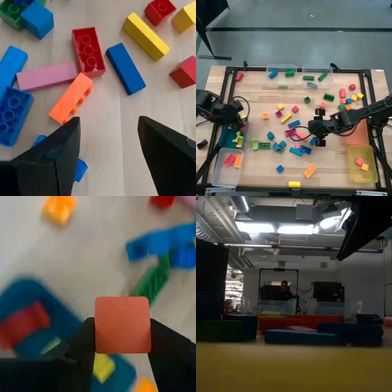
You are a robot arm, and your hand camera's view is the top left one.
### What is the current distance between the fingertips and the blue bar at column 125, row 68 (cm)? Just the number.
15.0

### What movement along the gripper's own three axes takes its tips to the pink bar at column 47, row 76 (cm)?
6.7 left; 0.2 up; 12.4 forward

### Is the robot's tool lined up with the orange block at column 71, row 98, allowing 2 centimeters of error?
No

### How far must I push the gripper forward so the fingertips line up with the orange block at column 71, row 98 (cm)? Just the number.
9.7

